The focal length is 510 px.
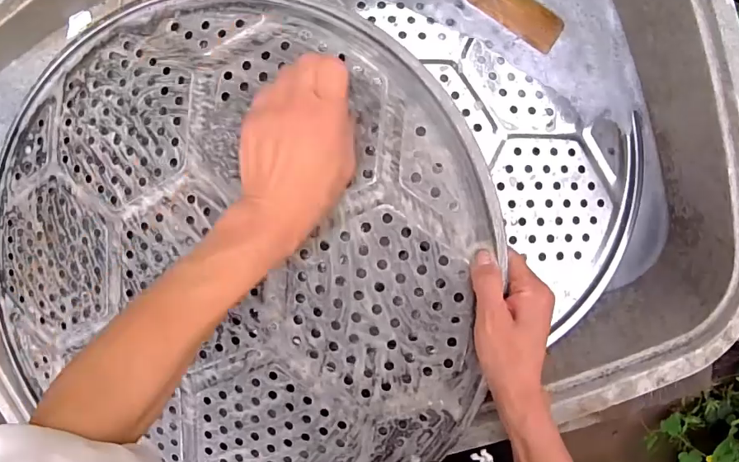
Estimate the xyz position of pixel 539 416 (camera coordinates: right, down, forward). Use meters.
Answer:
(0.127, 0.136, 0.344)

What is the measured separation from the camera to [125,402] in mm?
252

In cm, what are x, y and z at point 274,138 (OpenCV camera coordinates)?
(-6.5, -6.4, 34.1)

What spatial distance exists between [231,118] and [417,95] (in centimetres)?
14.3

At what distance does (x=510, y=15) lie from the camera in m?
0.43

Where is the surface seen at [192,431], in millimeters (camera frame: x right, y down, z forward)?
(-163, 187, 429)

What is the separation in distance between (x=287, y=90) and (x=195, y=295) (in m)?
0.15

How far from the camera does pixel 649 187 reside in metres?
0.45

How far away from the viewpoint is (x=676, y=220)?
44.6 centimetres

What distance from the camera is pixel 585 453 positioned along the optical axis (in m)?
1.27

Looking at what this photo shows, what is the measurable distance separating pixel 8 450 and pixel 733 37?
53.3 cm

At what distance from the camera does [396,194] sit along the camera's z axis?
39.0 centimetres

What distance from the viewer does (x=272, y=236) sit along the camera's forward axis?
0.34m

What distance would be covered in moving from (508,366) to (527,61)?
0.28 m

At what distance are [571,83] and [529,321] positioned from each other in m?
0.24

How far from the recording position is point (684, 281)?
41.7 centimetres

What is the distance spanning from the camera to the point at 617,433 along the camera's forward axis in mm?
1242
